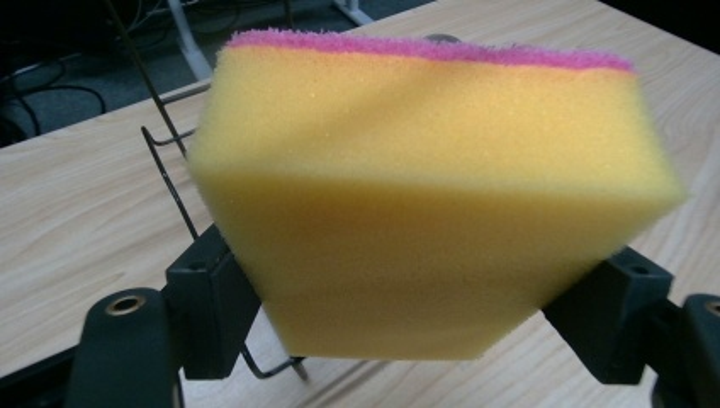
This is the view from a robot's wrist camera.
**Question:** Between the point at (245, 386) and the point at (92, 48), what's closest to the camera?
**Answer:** the point at (245, 386)

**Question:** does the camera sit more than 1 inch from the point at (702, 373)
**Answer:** yes

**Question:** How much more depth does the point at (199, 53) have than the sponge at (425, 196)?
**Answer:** 56.6 inches

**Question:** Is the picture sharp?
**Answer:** It is a little soft and grainy, but the main objects are still clear.

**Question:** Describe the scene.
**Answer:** A black two-jawed gripper holds a yellow sponge with a pink scouring layer above a light wood-grain table. A dark wire frame stands behind it, and cables lie on the dark floor beyond the table.

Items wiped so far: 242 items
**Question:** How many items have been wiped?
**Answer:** 242 items

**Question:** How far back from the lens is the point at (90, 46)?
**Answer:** 50.7 inches

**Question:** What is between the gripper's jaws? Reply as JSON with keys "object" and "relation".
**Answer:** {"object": "sponge", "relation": "between the gripper's jaws"}

